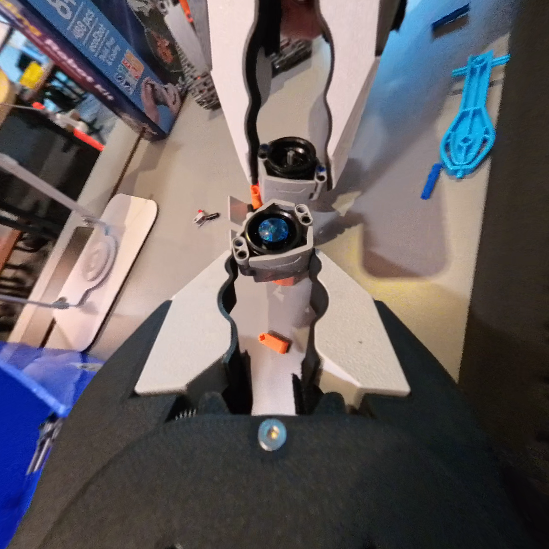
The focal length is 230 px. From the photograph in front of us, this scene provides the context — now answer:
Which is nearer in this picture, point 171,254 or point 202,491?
point 202,491

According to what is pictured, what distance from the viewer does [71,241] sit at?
0.46 m

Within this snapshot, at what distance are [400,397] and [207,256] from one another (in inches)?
8.53

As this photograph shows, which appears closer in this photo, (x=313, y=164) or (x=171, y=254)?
(x=313, y=164)

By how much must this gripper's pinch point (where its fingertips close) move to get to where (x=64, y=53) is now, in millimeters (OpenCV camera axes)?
(-249, -247, 121)

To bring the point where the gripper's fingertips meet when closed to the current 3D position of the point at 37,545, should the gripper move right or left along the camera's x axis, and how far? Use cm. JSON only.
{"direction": "left", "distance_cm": 4.0}

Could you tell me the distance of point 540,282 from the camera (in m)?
0.10

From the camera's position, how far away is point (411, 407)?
58mm

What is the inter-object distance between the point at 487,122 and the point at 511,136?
0.79 inches

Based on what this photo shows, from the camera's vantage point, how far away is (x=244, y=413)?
0.556 ft

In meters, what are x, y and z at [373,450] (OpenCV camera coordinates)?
(0.020, 0.036, 0.047)

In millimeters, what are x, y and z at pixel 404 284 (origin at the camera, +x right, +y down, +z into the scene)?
(82, 7, 145)

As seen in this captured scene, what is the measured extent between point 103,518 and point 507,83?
0.25 m

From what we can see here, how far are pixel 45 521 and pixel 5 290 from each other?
3.50m

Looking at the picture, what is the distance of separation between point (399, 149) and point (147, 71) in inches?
14.92

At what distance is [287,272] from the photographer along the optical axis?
13.2 cm

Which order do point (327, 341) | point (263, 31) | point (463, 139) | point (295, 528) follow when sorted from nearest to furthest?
point (295, 528) → point (327, 341) → point (263, 31) → point (463, 139)

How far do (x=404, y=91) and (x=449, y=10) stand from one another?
7.7cm

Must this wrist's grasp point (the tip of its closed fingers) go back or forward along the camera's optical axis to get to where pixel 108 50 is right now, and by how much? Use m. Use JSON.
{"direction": "forward", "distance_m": 0.142}

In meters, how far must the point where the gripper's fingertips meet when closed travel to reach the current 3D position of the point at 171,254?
0.18

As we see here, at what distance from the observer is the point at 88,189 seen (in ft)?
1.63

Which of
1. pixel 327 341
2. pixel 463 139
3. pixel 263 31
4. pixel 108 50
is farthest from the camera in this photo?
pixel 108 50

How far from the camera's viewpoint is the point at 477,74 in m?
0.15

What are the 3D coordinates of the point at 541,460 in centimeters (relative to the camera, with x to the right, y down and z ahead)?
(10.1, 7.0, 8.7)

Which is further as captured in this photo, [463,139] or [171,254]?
[171,254]

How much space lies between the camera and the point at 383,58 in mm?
207

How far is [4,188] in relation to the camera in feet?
3.20
